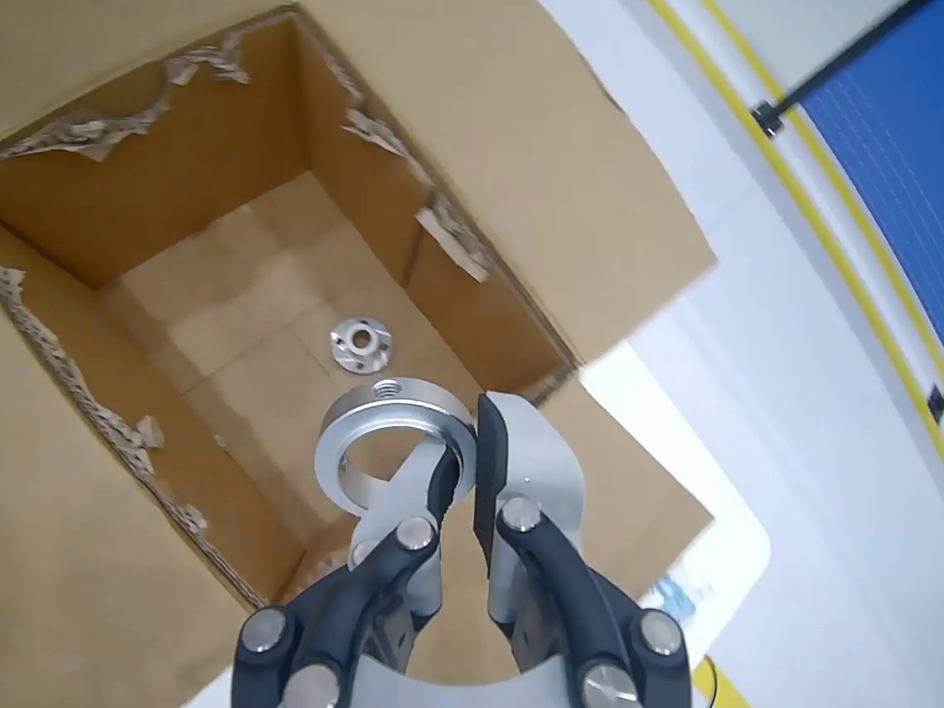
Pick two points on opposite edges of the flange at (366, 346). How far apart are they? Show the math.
True size ≈ 5.5 cm
Opposite edges: (330, 349), (392, 344)
Apparent size = √((392 - 330)² + (349 - 344)²) = 62 px
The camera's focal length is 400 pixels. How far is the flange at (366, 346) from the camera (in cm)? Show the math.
Distance = focal length × true size / apparent size = 400 × 5.5 / 62 = 35.5 cm
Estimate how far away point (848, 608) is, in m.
1.38
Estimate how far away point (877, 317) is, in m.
1.60
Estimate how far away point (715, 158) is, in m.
1.46
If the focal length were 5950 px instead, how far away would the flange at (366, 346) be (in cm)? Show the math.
Distance = focal length × true size / apparent size = 5950 × 5.5 / 62 = 527.8 cm
